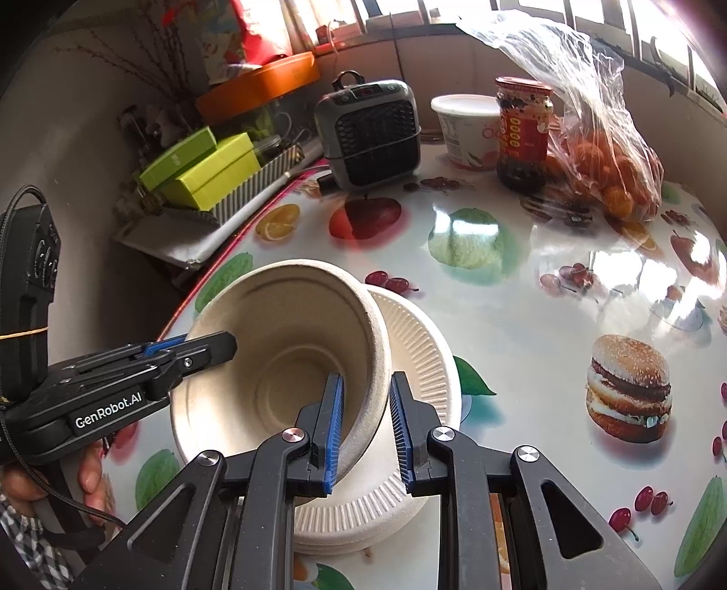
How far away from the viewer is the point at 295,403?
0.521 ft

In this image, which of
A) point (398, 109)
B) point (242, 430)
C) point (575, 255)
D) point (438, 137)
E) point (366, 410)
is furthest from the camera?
point (438, 137)

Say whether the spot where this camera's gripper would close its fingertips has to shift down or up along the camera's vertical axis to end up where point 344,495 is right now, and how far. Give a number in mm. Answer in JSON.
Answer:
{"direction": "down", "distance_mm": 65}

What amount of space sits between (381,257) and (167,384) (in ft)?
0.68

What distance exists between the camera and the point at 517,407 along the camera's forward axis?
15.0 cm

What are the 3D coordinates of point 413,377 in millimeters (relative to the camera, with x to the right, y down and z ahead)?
(29, 40, 156)

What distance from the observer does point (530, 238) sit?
22.8 centimetres

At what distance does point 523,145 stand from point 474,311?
7.99 inches

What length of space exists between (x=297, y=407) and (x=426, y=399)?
7.5 centimetres

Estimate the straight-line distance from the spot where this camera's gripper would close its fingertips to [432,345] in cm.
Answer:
5.0

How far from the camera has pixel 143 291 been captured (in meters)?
0.83

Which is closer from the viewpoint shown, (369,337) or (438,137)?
(369,337)

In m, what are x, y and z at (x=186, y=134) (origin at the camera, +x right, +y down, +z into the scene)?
(-0.525, -0.519, 0.588)

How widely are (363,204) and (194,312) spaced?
0.776ft

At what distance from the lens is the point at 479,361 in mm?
176

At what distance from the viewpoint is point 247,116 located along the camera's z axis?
17.98 inches

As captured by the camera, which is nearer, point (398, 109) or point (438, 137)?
point (398, 109)

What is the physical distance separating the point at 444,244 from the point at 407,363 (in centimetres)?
13.5

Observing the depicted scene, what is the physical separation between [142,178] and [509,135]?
547 millimetres

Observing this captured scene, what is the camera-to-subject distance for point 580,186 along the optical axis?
0.23 m

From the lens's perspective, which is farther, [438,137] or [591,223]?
[438,137]

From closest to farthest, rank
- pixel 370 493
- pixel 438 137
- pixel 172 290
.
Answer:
pixel 370 493 → pixel 438 137 → pixel 172 290

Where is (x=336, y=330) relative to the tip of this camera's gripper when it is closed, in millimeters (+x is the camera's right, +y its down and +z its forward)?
(-16, -24, 24)

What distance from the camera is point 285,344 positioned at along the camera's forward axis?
0.568 ft

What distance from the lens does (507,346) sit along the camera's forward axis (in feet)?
0.58

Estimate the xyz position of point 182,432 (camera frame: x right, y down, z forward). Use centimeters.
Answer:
(-9.8, 6.8, 11.8)

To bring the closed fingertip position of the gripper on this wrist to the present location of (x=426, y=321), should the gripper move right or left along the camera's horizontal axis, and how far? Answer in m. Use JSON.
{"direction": "right", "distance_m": 0.037}
